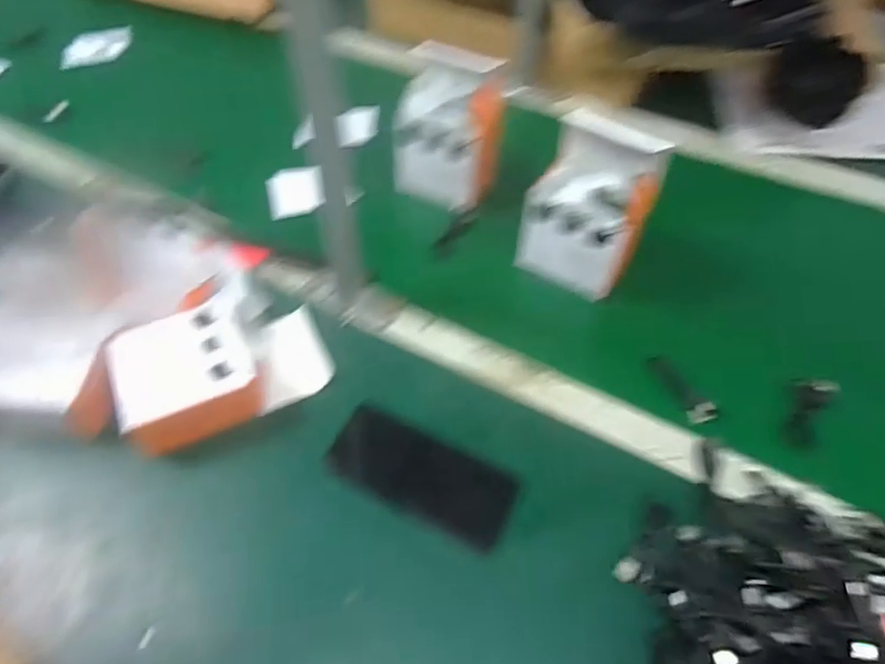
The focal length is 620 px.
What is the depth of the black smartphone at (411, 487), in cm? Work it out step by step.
Edge pixels: (337, 433), (510, 519)
Real span across the view ≈ 16.8 cm
Span in the image = √((510 − 337)² + (519 − 433)²) = 193 px
Distance from the camera = focal length × real span ÷ span in the image = 620 × 16.8 ÷ 193 = 54.0 cm
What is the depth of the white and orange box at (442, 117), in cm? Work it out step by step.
Edge pixels: (449, 47), (449, 212)
Real span across the view ≈ 19.0 cm
Span in the image = 212 − 47 = 165 px
Distance from the camera = focal length × real span ÷ span in the image = 620 × 19.0 ÷ 165 = 71.4 cm
